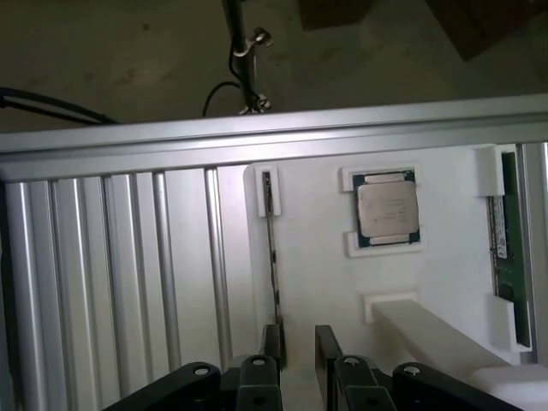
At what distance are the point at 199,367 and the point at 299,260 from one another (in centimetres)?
16.1

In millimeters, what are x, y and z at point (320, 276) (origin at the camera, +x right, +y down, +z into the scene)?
(35, 49, 249)

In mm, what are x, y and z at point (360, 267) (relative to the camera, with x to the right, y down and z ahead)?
(64, 43, 249)

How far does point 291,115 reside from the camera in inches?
10.14

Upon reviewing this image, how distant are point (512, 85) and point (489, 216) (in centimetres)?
118.2

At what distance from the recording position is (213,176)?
25.8cm

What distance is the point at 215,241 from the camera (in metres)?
0.258

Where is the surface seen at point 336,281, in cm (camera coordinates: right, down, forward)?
(4.6, 5.3, 24.9)

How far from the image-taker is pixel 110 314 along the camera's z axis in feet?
0.832

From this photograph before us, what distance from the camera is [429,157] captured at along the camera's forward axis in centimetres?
25.3

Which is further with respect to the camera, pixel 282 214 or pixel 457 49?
pixel 457 49

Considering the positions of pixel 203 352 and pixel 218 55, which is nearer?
pixel 203 352

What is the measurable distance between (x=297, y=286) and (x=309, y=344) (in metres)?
0.045

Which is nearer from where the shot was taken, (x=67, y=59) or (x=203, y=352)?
(x=203, y=352)

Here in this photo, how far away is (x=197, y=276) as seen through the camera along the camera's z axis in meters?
0.256

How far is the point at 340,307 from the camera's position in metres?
0.249

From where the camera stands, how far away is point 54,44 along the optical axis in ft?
3.649

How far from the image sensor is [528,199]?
0.262 metres

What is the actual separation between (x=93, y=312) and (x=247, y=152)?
0.168 m

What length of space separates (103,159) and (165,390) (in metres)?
0.217

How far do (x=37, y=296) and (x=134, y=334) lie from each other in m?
0.079
